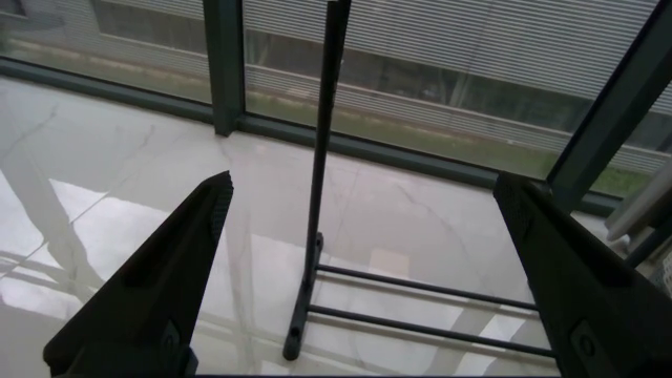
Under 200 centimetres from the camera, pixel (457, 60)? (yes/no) yes
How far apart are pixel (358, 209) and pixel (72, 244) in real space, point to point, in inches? about 34.7 inches
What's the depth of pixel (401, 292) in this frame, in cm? about 100.0 centimetres
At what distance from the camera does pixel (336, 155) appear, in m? about 1.508 metres
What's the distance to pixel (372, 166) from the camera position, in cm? about 148.6 centimetres
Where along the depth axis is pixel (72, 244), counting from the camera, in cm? about 95.8 centimetres
